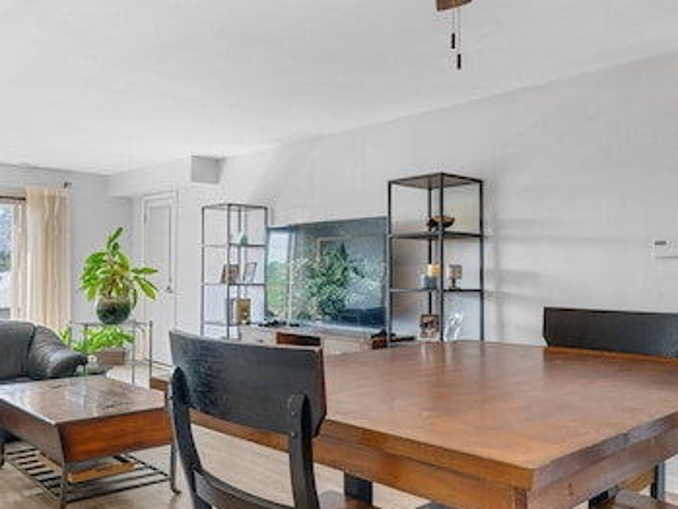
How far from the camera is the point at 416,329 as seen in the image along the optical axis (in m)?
4.90

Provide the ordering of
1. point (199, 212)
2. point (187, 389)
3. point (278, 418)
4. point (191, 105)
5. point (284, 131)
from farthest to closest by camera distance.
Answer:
point (199, 212), point (284, 131), point (191, 105), point (187, 389), point (278, 418)

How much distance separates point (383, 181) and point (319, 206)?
0.76m

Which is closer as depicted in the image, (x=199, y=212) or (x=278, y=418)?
(x=278, y=418)

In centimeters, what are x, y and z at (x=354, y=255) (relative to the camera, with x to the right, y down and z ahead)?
(12, 1, 520)

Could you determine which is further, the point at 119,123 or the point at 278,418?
the point at 119,123

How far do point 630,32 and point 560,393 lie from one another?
2543 millimetres

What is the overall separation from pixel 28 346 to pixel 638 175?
14.5 feet

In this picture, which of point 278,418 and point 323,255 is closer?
point 278,418

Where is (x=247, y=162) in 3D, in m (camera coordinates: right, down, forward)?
(-0.93, -0.93, 6.52)

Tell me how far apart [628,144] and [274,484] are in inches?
109

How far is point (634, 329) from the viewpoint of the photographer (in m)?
2.26

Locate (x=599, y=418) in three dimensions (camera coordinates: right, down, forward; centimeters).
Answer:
(46, 29, 117)

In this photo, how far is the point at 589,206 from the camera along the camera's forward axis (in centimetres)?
395

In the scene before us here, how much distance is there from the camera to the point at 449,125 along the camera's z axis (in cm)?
470

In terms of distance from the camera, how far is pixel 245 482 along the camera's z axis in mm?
3595

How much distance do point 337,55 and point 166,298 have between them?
493 cm

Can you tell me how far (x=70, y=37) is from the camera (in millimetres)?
3287

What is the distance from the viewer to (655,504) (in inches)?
62.4

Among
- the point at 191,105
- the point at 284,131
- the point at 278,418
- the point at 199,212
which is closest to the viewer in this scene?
the point at 278,418

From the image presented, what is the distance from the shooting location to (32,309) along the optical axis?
7263 mm

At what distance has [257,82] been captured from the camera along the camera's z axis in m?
4.12

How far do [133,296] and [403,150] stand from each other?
237 cm
